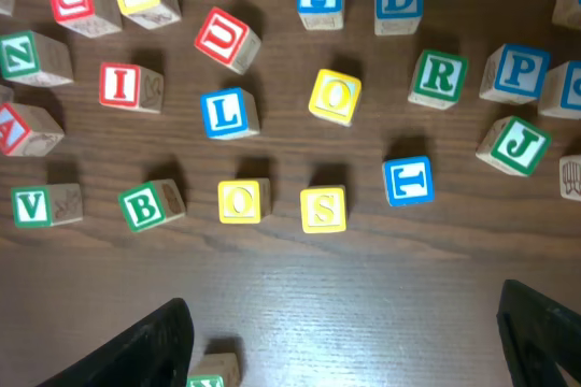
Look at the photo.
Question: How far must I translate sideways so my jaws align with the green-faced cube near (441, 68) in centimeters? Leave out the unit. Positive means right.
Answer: 6.9

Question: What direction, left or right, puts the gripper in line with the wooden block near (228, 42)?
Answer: left

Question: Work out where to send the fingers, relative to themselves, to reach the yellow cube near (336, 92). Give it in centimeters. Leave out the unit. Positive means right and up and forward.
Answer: (0.0, 3.4, 16.9)

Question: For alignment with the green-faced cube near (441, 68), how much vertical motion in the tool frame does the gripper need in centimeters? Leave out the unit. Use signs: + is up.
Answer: 5.0

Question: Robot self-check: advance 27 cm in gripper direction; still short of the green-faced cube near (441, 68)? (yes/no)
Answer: no

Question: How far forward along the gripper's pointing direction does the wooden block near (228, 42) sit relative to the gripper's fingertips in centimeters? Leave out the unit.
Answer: 18.5

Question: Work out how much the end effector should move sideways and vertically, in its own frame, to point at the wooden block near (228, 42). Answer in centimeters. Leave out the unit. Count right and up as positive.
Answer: (-7.3, 6.5)

